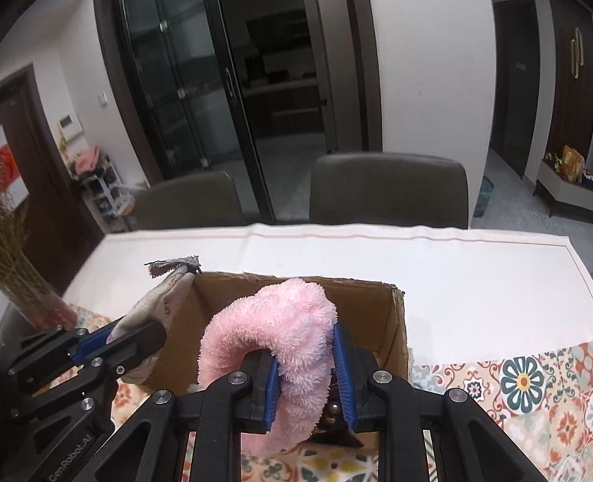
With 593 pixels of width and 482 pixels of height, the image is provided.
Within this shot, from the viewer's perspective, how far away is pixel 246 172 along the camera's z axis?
5.313 ft

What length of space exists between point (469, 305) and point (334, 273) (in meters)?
0.242

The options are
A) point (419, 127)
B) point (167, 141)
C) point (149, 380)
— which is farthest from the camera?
point (167, 141)

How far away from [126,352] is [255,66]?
3.783 meters

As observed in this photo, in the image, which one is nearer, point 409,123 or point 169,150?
point 409,123

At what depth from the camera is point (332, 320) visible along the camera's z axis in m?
0.111

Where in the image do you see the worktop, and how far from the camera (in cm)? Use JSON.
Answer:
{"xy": [469, 276], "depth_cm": 37.2}

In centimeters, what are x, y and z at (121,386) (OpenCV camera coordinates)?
(-32.1, 24.9, 31.9)

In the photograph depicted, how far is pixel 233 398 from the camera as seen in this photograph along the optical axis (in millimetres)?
66

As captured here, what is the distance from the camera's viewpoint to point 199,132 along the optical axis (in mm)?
1443

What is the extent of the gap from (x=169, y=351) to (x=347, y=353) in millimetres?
227

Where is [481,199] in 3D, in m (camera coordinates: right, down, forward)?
(1.270, -0.319, 1.393)

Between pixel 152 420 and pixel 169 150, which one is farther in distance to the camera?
pixel 169 150

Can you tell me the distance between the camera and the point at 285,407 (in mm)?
93

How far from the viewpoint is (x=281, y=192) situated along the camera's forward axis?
7.173 ft

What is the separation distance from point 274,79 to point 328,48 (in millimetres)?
2169

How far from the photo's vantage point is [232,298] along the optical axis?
0.940 feet

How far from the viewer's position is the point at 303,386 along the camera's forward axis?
9.1cm
